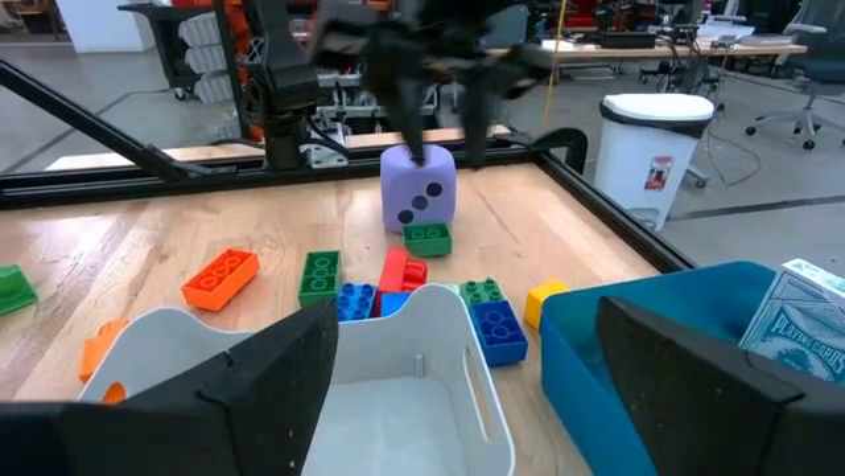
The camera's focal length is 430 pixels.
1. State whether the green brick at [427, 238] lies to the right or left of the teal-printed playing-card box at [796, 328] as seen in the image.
left
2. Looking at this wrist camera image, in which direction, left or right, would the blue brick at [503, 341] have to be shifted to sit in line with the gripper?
left
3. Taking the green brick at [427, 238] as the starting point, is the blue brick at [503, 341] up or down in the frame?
down
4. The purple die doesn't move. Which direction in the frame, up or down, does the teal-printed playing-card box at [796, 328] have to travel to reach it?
up
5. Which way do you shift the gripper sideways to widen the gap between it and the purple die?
right
